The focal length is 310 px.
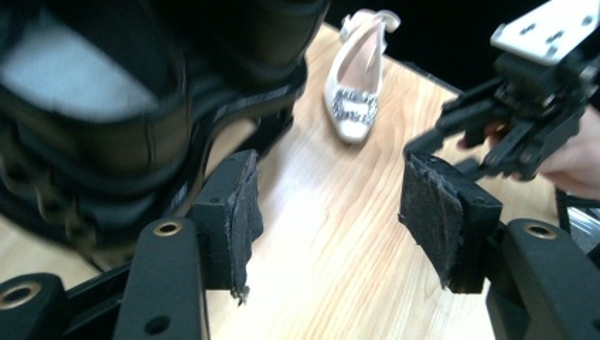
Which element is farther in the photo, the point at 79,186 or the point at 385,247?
the point at 385,247

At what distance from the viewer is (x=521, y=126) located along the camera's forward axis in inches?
9.69

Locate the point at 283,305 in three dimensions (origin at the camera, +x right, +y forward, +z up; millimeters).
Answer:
(-15, 281, -124)

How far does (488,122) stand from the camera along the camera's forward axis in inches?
10.90

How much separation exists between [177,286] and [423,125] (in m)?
0.461

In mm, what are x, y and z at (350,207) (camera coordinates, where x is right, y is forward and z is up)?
(57, 354, -43)

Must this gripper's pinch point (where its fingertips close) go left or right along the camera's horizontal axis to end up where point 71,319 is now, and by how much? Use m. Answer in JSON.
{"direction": "left", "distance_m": 0.055}

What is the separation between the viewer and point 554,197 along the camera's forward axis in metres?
0.424

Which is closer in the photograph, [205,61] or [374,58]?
[205,61]

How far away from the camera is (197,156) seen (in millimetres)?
228

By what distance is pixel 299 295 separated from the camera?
289 millimetres

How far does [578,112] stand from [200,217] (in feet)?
0.938

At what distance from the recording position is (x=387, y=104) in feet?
1.538

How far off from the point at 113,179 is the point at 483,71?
4.751 feet

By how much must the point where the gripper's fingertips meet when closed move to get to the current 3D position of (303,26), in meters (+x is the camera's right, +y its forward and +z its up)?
(-0.007, 0.118, 0.110)

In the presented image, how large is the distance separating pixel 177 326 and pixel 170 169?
0.564 ft

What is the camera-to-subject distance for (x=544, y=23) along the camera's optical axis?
220 mm

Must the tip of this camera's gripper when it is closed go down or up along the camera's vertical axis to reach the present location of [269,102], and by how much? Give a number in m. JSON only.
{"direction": "up", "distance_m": 0.063}

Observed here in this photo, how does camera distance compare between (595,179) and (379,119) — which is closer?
(595,179)

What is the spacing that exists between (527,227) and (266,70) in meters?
0.227

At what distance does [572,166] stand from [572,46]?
11.9 centimetres

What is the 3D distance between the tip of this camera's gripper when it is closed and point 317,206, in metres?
0.238

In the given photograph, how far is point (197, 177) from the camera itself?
221 millimetres

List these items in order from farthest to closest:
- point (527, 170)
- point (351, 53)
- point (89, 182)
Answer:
point (351, 53) → point (527, 170) → point (89, 182)

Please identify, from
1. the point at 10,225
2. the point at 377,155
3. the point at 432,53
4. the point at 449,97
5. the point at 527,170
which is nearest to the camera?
the point at 527,170

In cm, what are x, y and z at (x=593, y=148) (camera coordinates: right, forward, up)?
(24.9, 25.9, 1.9)

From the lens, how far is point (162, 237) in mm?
67
